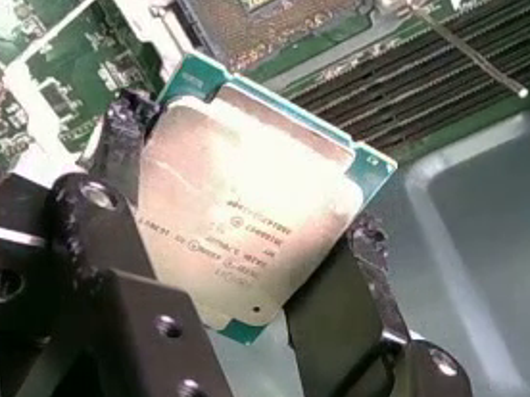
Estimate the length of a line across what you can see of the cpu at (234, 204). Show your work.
Actual size ≈ 4.2 cm
Endpoints: (141, 151), (324, 257)
Size in the image = √((324 − 141)² + (257 − 151)²) = 211 px
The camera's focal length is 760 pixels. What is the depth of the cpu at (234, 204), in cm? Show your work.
Depth = focal length × actual size ÷ size in the image = 760 × 4.2 ÷ 211 = 15.1 cm
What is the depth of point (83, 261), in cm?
9.8
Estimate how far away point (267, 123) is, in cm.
13.7
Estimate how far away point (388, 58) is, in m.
0.273
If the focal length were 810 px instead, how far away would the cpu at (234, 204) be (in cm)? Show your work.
Depth = focal length × actual size ÷ size in the image = 810 × 4.2 ÷ 211 = 16.1 cm
